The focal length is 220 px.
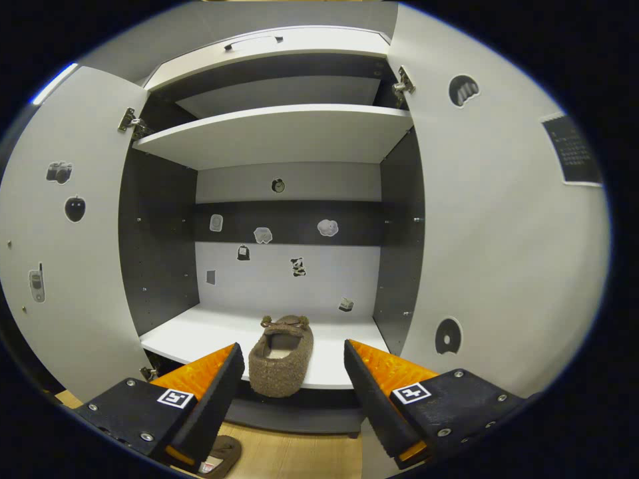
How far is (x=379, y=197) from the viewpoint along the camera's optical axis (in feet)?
1.691

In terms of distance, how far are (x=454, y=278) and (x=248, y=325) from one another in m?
0.456

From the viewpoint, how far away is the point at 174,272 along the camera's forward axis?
0.428 metres

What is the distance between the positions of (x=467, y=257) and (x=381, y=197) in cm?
39.6

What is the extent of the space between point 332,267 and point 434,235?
1.150 feet

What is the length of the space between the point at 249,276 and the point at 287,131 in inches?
16.32

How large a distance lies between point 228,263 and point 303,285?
21.3 cm

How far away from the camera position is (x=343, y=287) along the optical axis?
0.534m

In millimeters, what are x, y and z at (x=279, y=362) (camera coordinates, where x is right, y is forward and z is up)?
(-43, 210, -168)

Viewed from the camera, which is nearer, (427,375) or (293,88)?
(427,375)

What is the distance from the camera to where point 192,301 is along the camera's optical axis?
0.506m

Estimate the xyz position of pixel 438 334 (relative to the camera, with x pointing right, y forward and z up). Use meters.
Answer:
(0.123, 0.166, -0.103)

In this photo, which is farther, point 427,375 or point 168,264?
point 168,264

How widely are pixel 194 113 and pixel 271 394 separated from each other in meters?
0.688

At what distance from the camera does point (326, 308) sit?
1.768ft

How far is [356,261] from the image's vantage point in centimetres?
52.9

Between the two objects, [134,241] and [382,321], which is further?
[382,321]

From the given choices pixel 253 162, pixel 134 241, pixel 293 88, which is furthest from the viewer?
pixel 253 162

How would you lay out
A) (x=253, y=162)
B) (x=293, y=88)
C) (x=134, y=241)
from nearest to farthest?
(x=134, y=241) → (x=293, y=88) → (x=253, y=162)

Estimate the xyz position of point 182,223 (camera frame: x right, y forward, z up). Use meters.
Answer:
(-0.349, 0.458, 0.050)

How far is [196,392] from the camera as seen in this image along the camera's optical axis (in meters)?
0.066

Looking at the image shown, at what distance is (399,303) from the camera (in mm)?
345

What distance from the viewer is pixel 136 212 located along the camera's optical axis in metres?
0.293
